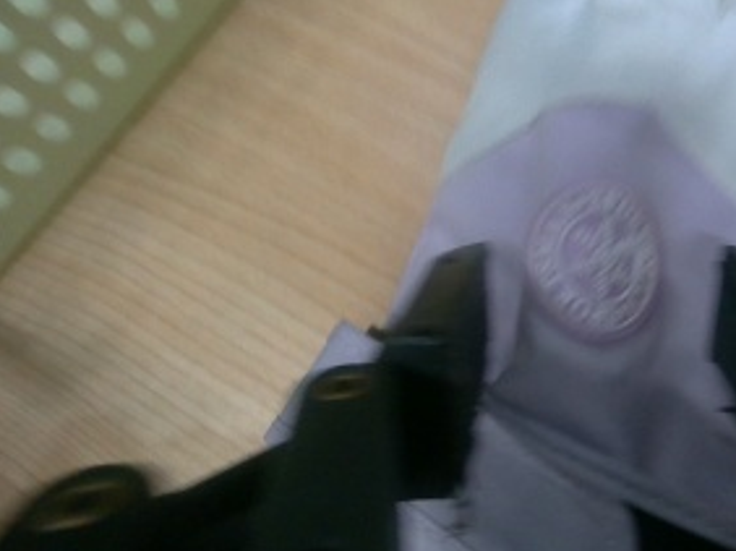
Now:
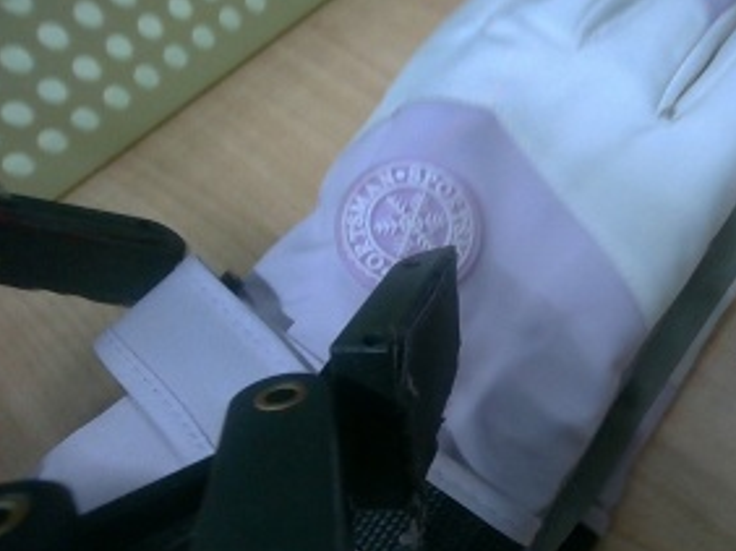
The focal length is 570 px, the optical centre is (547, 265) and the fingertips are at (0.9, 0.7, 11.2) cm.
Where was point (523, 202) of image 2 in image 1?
[697, 207]
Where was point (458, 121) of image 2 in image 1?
[616, 125]
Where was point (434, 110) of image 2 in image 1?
[587, 116]
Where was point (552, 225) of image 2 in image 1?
[732, 229]
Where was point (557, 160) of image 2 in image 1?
[726, 157]
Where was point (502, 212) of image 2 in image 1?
[676, 222]
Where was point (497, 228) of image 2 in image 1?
[673, 241]
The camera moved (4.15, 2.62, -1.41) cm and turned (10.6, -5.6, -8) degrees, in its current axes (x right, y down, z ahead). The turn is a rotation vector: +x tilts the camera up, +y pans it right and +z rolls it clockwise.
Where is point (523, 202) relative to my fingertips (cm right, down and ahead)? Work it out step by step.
Same point in image 1: (697, 207)
Lens distortion: small
Corrected for the turn = (697, 207) rotated by (-10.6, 5.6, 8) degrees = (758, 339)
Parallax in x = 758 − 523 = 235 px
Pixels from centre = 758 − 547 = 211 px
Depth = (focal length × move right − pixels from centre × move ahead) ÷ parallax = (570 × 4.15 − 211 × (-1.41)) ÷ 235 = (2365.5 − (-297.51)) ÷ 235 = 2663.01 ÷ 235 = 11.3 cm
Right of the camera = (x − centre x) × depth ÷ focal length = (523 − 547) × 11.3 ÷ 570 = -0.5 cm
Down from the camera = (y − centre y) × depth ÷ focal length = (202 − 265) × 11.3 ÷ 570 = -1.2 cm
Offset = (right, down, depth) − fingertips = (-0.5, -1.2, 11.3) − (0.9, 0.7, 11.2) = (-1.4, -1.9, 0.1) cm
Would closing now pinch that exact spot? maybe
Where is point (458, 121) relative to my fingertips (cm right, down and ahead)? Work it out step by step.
Same point in image 1: (616, 125)
Lens distortion: small
Corrected for the turn = (616, 125) rotated by (-10.6, 5.6, 8) degrees = (682, 246)
Parallax in x = 682 − 458 = 224 px
Pixels from centre = 682 − 547 = 135 px
Depth = (focal length × move right − pixels from centre × move ahead) ÷ parallax = (570 × 4.15 − 135 × (-1.41)) ÷ 224 = (2365.5 − (-190.35)) ÷ 224 = 2555.85 ÷ 224 = 11.4 cm
Right of the camera = (x − centre x) × depth ÷ focal length = (458 − 547) × 11.4 ÷ 570 = -1.8 cm
Down from the camera = (y − centre y) × depth ÷ focal length = (121 − 265) × 11.4 ÷ 570 = -2.9 cm
Offset = (right, down, depth) − fingertips = (-1.8, -2.9, 11.4) − (0.9, 0.7, 11.2) = (-2.7, -3.6, 0.2) cm
Would closing now pinch that exact spot? no
